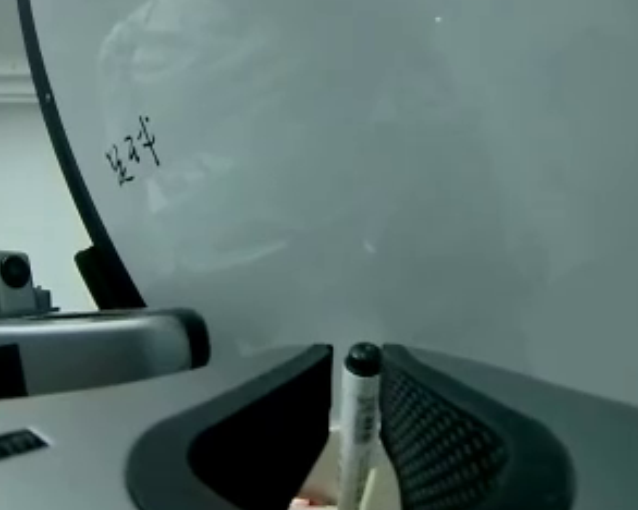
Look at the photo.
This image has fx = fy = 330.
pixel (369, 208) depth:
0.132 m.
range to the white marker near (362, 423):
0.115 m.
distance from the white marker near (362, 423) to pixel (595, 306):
0.104 m.
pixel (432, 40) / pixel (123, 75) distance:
0.170 m.
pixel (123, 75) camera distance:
0.160 m.
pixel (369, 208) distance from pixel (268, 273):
0.061 m.
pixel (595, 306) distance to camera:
0.111 m.
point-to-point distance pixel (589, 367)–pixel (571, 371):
0.008 m.
